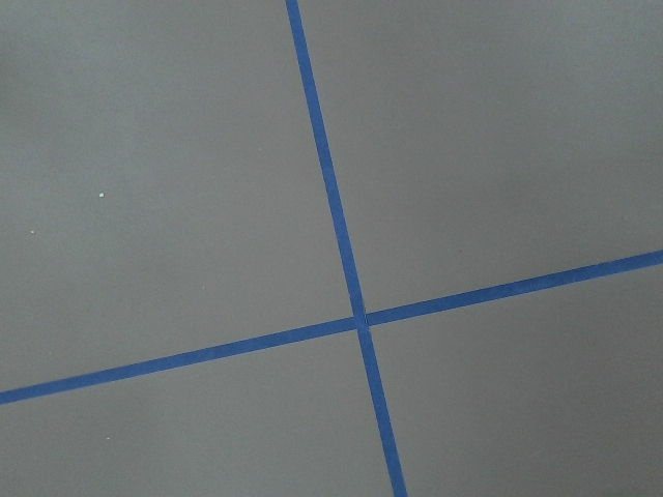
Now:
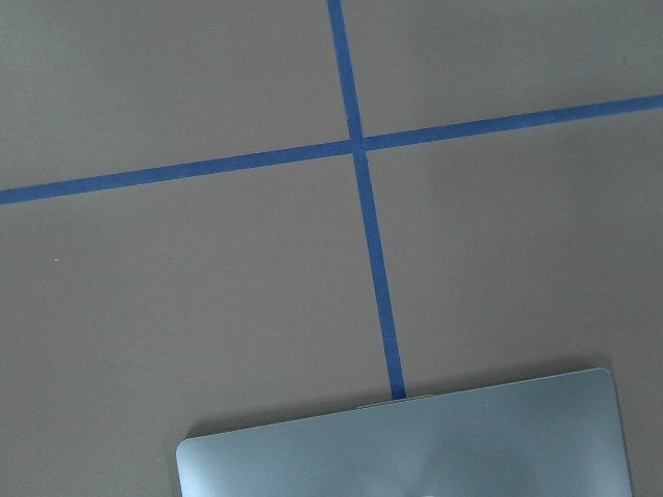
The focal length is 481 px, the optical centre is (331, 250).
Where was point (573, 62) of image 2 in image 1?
[566, 226]
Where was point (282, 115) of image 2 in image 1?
[291, 298]
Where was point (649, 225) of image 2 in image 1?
out of view
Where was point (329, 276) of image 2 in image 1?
[343, 449]
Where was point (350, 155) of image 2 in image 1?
[355, 332]
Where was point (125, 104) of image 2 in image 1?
[159, 298]
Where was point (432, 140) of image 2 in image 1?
[431, 312]
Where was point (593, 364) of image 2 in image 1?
out of view
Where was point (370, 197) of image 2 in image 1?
[376, 370]
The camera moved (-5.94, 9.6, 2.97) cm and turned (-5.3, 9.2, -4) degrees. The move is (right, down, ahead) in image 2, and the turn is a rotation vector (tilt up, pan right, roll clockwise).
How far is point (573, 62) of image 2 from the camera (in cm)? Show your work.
Match in image 1: (566, 226)
Lens distortion: small
With the camera's turn undone = (566, 226) rotated by (5.3, -9.2, 4) degrees = (480, 197)
Shift in y = 197 - 62 = 135 px
Pixels from centre = 197 - 250 = -53 px
Depth = (focal length · move down - pixels from centre · move ahead) / shift = (481 · 9.6 - (-53) · 2.97) / 135 = (4617.6 - (-157.41)) / 135 = 4775.01 / 135 = 35.4 cm
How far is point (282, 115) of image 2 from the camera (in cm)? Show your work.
Match in image 1: (291, 298)
Lens distortion: small
With the camera's turn undone = (291, 298) rotated by (5.3, -9.2, 4) degrees = (210, 248)
Shift in y = 248 - 115 = 133 px
Pixels from centre = 248 - 250 = -2 px
Depth = (focal length · move down - pixels from centre · move ahead) / shift = (481 · 9.6 - (-2) · 2.97) / 133 = (4617.6 - (-5.94)) / 133 = 4623.54 / 133 = 34.8 cm
